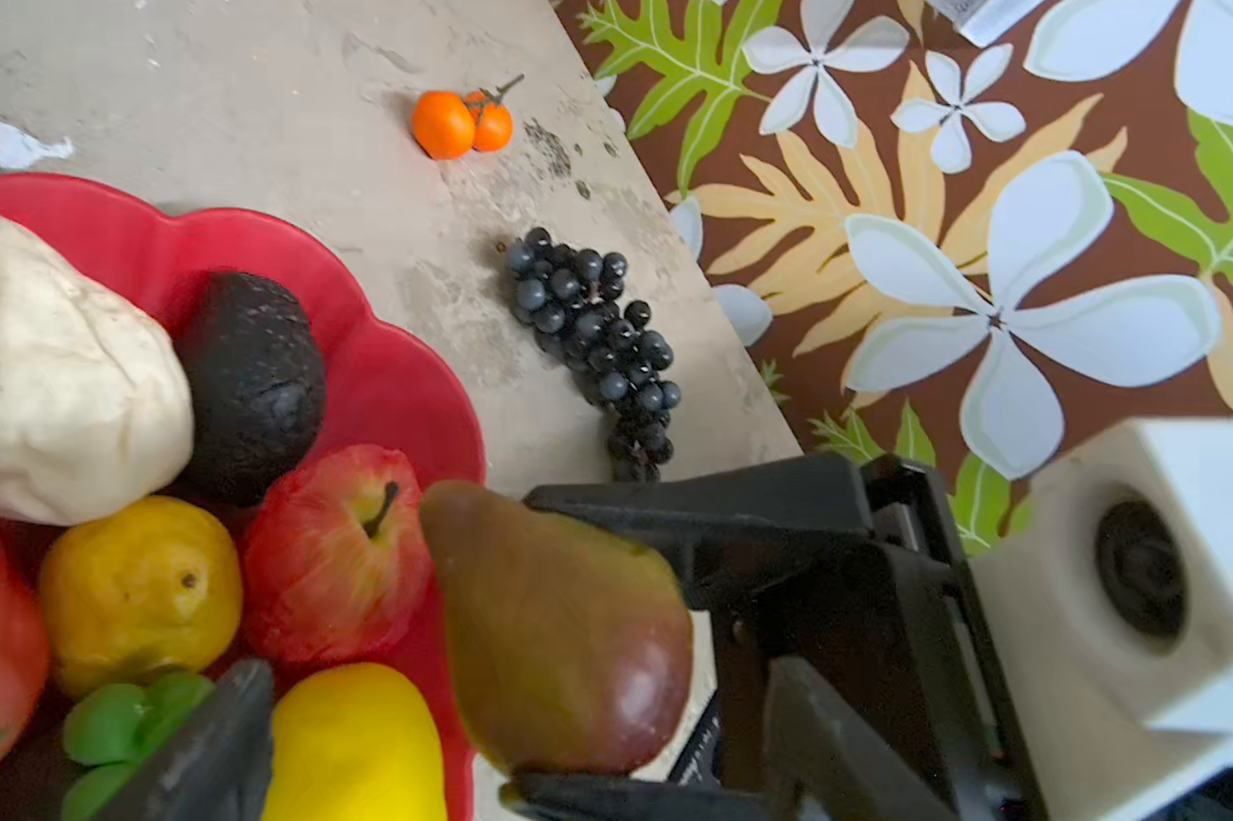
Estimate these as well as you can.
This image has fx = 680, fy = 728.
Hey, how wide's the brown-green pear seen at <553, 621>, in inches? approximately 1.9 inches
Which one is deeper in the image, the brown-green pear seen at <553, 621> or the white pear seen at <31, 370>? the white pear
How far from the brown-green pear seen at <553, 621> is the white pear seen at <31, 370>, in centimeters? approximately 15.5 centimeters
